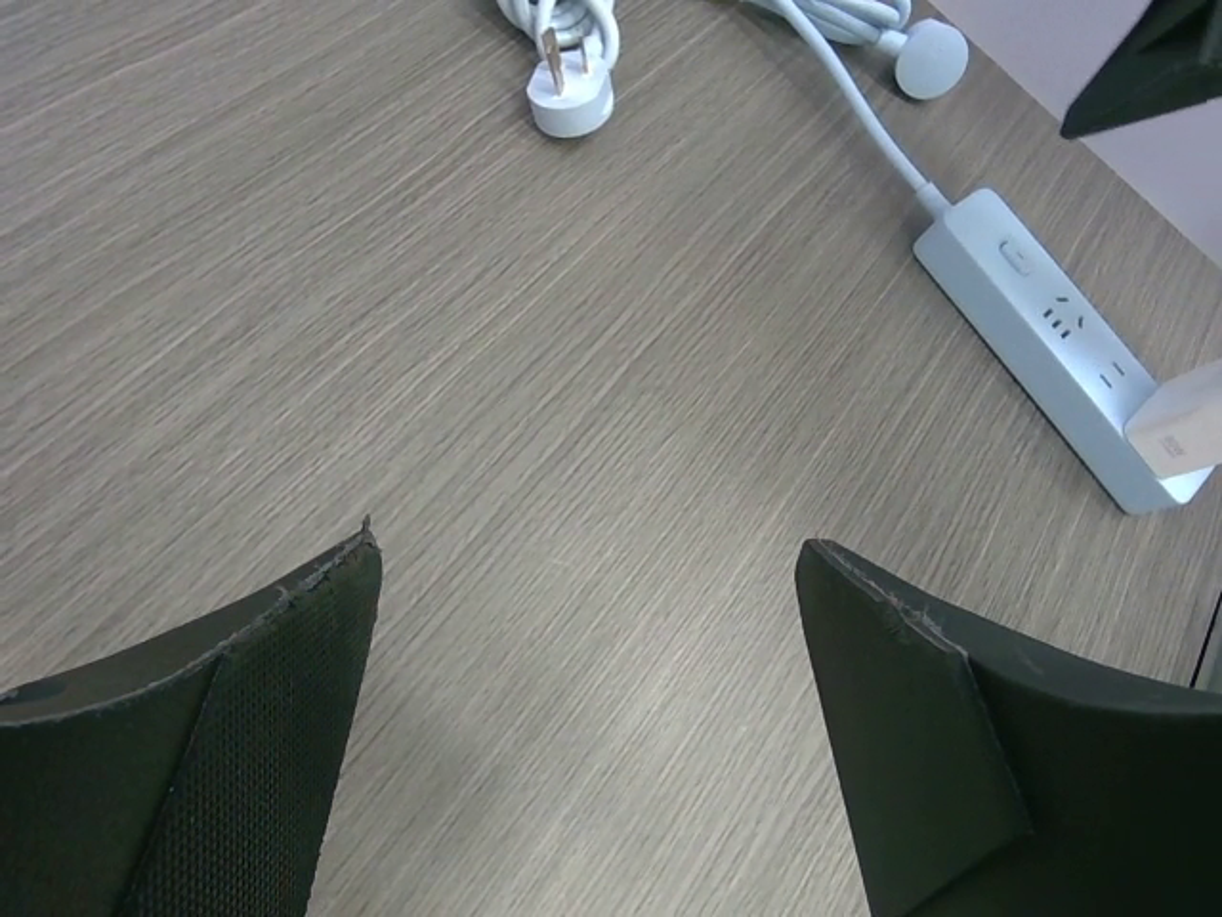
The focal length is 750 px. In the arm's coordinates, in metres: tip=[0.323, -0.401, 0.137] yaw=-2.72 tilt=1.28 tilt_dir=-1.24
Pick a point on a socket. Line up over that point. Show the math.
Socket: at (1058, 348)
Spot straight below the gripper: (504, 646)
Error right in the image ≈ 0.245 m
Error up in the image ≈ 0.139 m
Image right, in the arm's axes = (cos(yaw), sin(yaw)) = (cos(-2.72), sin(-2.72)) = (-0.912, -0.409)
Image up, in the arm's axes = (-sin(yaw), cos(yaw)) = (0.409, -0.912)
Move = error right × image right + error up × image up = 0.245 × (-0.912, -0.409) + 0.139 × (0.409, -0.912) = (-0.167, -0.227) m
Target = tip + move = (0.323, -0.401) + (-0.167, -0.227) = (0.156, -0.628) m
Length of the move = √((-0.167)² + (-0.227)²) = 0.282 m
Lined up before moving (within 0.02 m)? 0.282 ≥ 0.02, so no
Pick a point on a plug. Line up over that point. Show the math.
Plug: at (569, 90)
Spot straight below the gripper: (504, 646)
Error right in the image ≈ 0.011 m
Error up in the image ≈ 0.224 m
Image right, in the arm's axes = (cos(yaw), sin(yaw)) = (cos(-2.72), sin(-2.72)) = (-0.912, -0.409)
Image up, in the arm's axes = (-sin(yaw), cos(yaw)) = (0.409, -0.912)
Move = error right × image right + error up × image up = 0.011 × (-0.912, -0.409) + 0.224 × (0.409, -0.912) = (0.082, -0.209) m
Target = tip + move = (0.323, -0.401) + (0.082, -0.209) = (0.405, -0.610) m
Length of the move = √(0.082² + (-0.209)²) = 0.225 m
Lined up before moving (within 0.02 m)? 0.225 ≥ 0.02, so no
